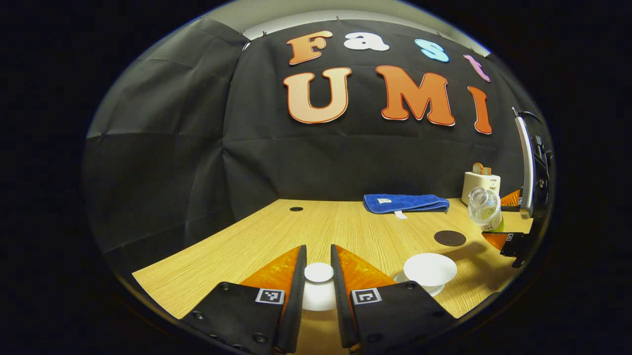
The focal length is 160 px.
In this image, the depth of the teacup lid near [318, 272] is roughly 97mm.
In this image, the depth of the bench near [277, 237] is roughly 390mm.
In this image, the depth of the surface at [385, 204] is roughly 591mm.
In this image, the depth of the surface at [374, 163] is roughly 635mm.
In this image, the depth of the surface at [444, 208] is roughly 465mm.
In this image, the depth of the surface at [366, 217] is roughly 538mm.
